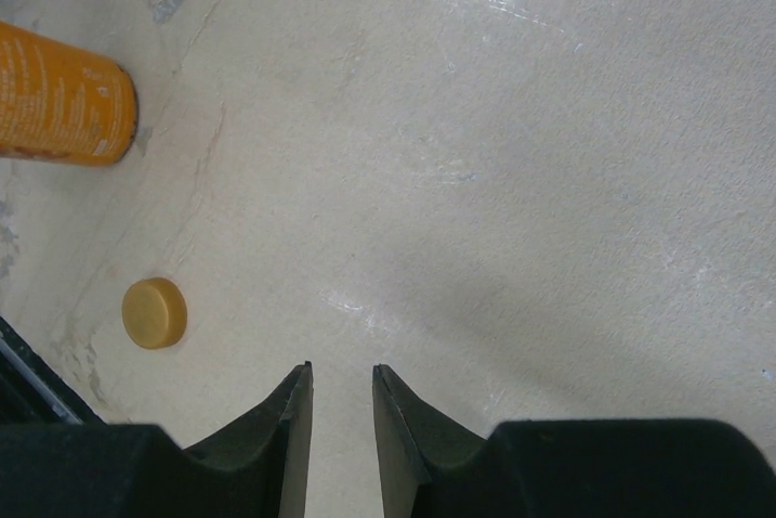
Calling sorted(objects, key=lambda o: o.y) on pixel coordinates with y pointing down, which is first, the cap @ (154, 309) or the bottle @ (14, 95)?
The bottle

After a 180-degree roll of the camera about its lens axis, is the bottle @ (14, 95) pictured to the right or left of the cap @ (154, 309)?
Right

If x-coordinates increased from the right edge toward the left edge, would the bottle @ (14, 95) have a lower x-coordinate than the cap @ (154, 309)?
No

